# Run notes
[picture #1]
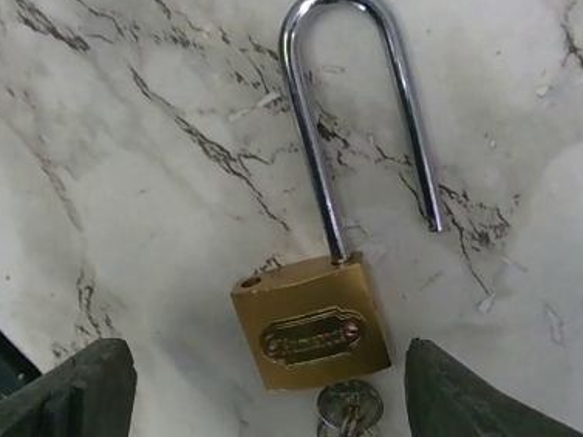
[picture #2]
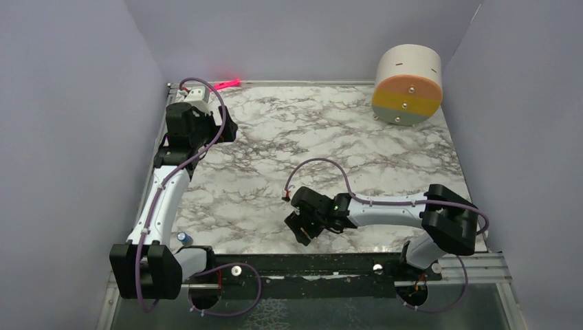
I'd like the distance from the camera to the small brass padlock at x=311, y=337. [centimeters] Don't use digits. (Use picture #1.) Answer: Fourteen centimetres
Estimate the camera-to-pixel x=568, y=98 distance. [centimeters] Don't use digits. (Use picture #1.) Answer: Thirteen centimetres
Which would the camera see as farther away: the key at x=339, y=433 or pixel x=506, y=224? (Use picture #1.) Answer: The key at x=339, y=433
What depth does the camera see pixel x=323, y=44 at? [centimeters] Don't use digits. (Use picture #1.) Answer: Fourteen centimetres
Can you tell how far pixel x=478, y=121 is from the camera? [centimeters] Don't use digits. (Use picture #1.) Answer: Fourteen centimetres
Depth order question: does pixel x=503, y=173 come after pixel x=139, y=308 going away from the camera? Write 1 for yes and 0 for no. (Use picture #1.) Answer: 0
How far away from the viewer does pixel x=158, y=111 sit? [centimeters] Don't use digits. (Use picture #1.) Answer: Fifteen centimetres
